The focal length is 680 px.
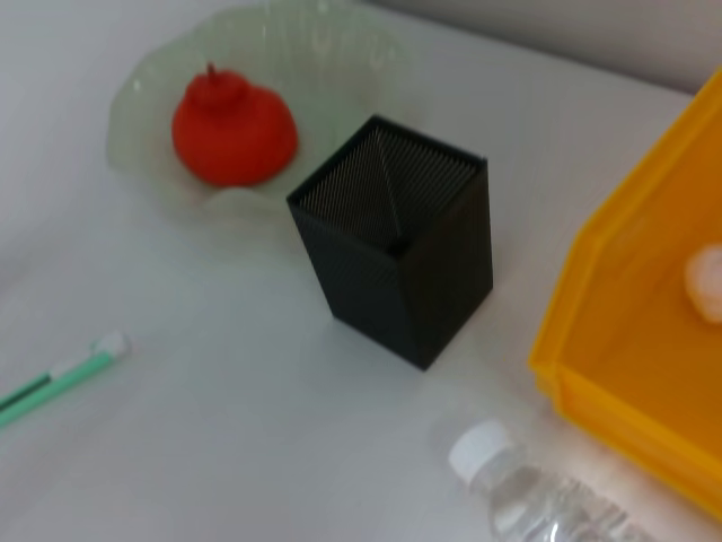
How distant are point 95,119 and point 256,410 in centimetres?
32.8

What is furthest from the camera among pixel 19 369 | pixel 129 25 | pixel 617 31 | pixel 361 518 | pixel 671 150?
pixel 129 25

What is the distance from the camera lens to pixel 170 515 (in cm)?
36.3

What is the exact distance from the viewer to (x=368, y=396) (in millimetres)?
383

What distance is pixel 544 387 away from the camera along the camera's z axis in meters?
0.326

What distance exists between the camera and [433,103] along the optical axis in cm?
51.9

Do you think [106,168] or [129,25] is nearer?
[106,168]

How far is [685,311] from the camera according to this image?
14.95 inches

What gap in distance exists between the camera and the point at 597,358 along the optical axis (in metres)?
0.362

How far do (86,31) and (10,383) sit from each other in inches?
15.29

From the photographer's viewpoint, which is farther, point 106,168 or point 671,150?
point 106,168

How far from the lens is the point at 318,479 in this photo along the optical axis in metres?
0.360

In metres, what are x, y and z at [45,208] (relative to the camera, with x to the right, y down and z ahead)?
(-0.245, -0.049, 0.525)

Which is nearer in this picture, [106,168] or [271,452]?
[271,452]

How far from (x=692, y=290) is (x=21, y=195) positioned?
47.9cm

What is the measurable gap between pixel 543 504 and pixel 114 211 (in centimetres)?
36.0

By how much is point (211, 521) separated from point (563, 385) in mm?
192

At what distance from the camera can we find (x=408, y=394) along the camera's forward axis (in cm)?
38.0

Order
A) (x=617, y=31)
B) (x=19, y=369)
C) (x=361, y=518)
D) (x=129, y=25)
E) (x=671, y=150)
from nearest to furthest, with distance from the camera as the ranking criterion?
(x=671, y=150)
(x=361, y=518)
(x=19, y=369)
(x=617, y=31)
(x=129, y=25)

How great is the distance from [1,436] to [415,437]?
24.8cm

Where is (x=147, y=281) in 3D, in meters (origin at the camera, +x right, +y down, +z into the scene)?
(-0.149, 0.006, 0.463)

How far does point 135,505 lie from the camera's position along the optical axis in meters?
0.370

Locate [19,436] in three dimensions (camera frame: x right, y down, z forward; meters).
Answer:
(-0.206, 0.097, 0.408)
